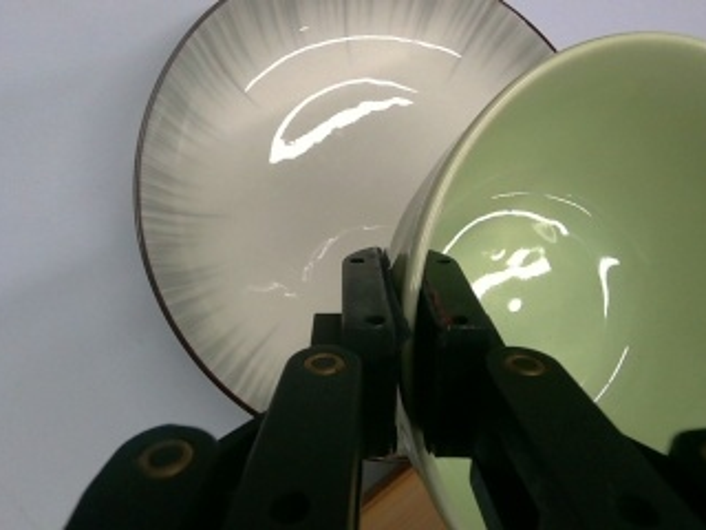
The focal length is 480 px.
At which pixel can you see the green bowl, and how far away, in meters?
[629,266], 0.171 meters

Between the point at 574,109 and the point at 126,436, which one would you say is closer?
the point at 574,109

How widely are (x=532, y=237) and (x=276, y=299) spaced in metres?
0.095

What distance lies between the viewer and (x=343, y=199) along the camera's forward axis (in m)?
0.191

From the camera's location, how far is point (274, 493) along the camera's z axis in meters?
0.049

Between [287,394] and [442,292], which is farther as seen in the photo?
[442,292]

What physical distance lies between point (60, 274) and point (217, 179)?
0.063 meters

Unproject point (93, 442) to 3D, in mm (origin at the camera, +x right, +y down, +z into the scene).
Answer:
(-89, 61, 162)

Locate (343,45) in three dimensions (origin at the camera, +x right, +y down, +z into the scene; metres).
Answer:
(-0.004, -0.089, 0.194)

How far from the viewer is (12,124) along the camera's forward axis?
0.166m

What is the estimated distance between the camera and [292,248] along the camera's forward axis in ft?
0.598

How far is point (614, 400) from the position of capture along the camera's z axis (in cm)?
17.0

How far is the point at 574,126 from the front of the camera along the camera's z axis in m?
0.139

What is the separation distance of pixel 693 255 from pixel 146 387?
0.194m

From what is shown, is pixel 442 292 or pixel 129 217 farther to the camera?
pixel 129 217

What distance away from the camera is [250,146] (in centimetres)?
18.1

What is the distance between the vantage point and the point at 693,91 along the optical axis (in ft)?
0.382

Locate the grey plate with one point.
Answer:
(268, 199)

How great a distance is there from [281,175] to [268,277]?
40 mm
